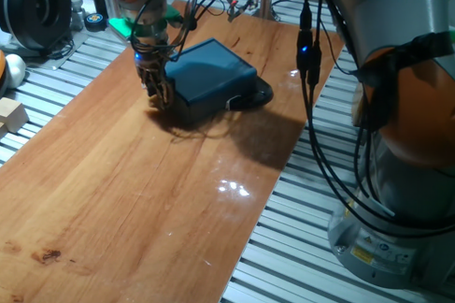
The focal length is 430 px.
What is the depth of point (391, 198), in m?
0.67
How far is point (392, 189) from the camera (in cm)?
67.0
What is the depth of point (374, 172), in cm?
69.7
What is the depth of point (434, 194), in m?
0.65
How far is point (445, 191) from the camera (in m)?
0.65
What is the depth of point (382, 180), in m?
0.68
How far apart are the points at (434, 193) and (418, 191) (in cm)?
2.3
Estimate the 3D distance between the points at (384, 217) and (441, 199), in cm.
8.5
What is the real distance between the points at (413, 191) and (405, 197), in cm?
1.5
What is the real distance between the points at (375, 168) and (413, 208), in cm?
8.4
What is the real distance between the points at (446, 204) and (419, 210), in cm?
4.0
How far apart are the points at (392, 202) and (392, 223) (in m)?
0.04
